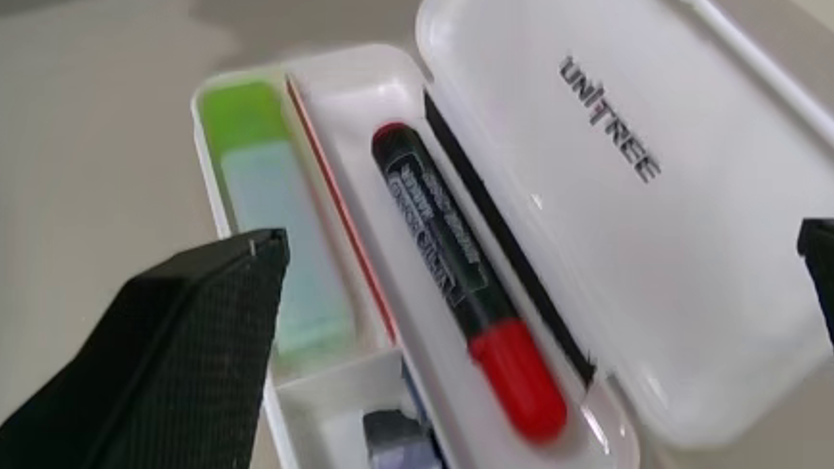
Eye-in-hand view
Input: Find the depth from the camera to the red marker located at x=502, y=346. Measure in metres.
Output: 0.22m
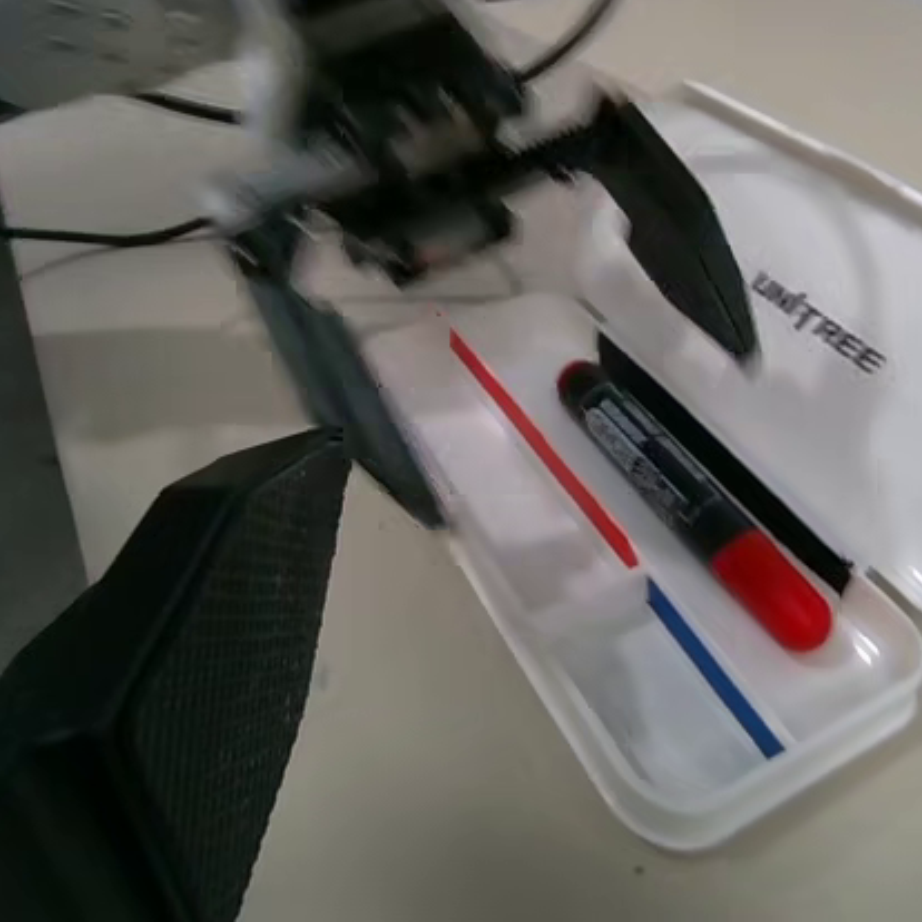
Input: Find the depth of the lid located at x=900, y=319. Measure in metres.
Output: 0.25m
